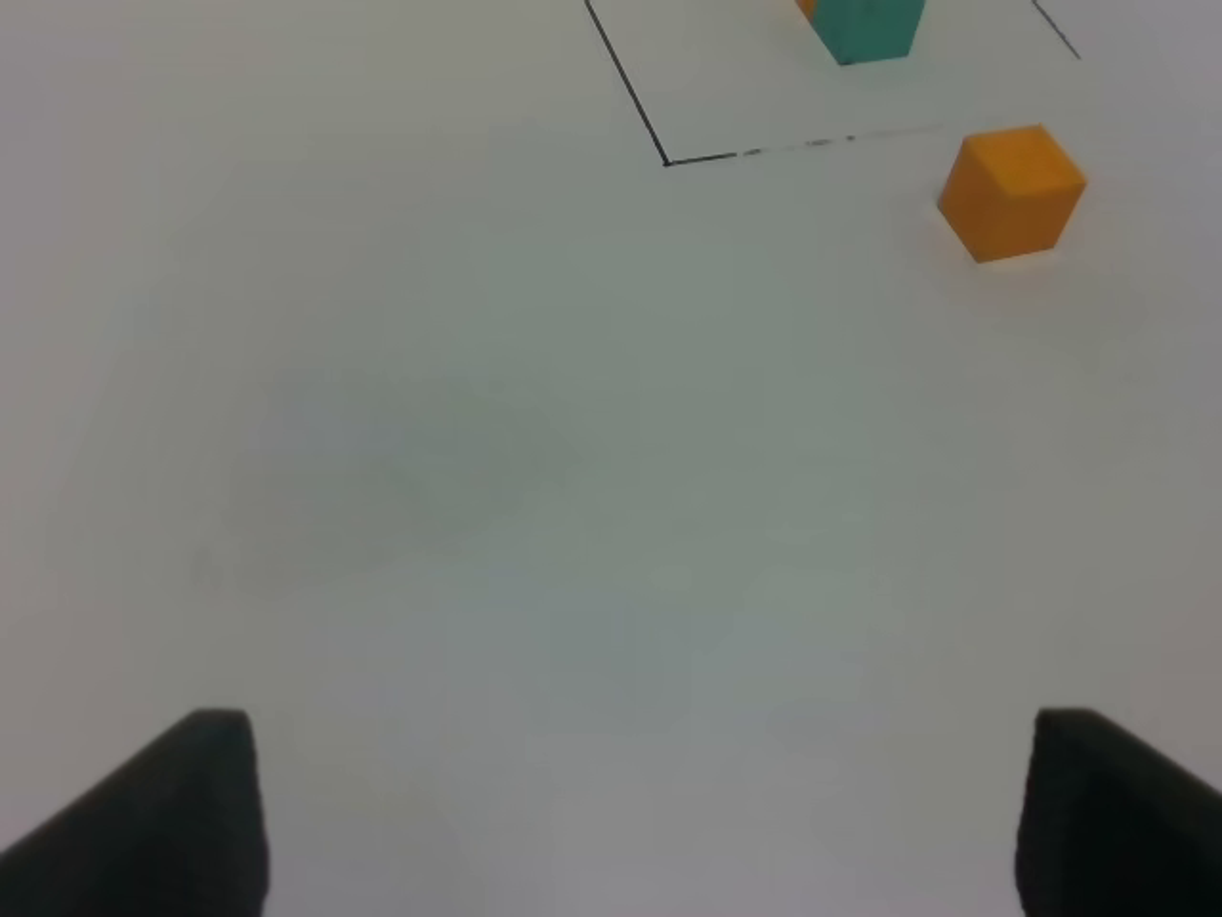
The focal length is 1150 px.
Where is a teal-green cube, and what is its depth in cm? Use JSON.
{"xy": [867, 33], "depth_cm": 57.3}
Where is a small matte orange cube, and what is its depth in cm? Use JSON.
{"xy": [1012, 191], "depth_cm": 47.2}
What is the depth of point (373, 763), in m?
0.332
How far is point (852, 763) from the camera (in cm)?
34.6
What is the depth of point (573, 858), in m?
0.320
